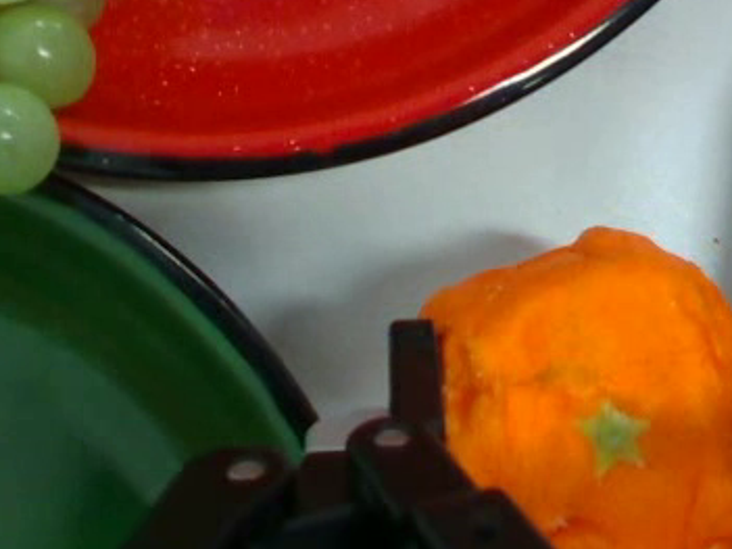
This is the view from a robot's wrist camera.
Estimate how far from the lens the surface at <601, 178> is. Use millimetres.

~251 mm

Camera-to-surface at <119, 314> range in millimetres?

~233 mm

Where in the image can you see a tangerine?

<603, 401>

